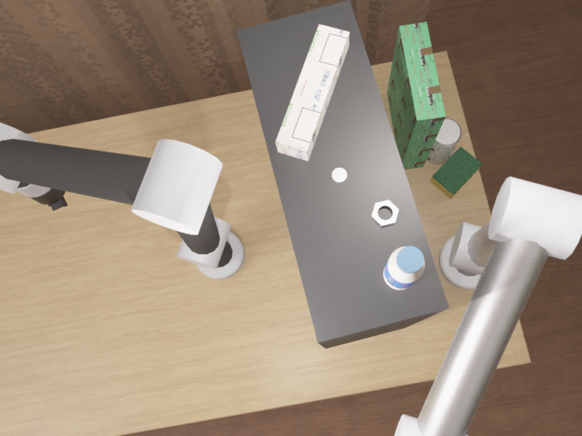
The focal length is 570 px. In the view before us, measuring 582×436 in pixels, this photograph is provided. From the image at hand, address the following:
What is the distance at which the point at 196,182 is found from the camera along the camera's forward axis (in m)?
0.68

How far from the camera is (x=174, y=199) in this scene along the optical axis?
66.9cm

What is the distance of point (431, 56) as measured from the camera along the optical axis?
1080 mm

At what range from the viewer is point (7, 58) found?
4.637 feet

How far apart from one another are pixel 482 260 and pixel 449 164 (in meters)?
0.31

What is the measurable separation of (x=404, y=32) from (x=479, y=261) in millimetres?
457

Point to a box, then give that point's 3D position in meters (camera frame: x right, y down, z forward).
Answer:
[313, 92], at (0.031, -0.174, 0.794)

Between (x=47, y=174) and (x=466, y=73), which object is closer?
(x=47, y=174)

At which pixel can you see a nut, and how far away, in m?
(388, 207), 0.776 m

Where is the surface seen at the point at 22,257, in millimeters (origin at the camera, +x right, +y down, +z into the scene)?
(-636, 94, 1356)

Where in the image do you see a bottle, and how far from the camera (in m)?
(404, 267), 0.648 m

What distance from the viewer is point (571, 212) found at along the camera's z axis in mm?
766

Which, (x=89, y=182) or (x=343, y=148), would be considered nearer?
(x=89, y=182)

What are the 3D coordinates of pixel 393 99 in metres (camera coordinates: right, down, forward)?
(0.231, -0.267, 1.285)

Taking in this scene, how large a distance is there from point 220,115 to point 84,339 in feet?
2.02

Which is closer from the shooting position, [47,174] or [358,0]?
[47,174]

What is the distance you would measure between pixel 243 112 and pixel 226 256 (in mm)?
378

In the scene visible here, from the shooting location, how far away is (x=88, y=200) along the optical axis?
4.517 feet

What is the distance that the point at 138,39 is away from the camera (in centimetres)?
143.2

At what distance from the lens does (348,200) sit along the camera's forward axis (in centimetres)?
79.5
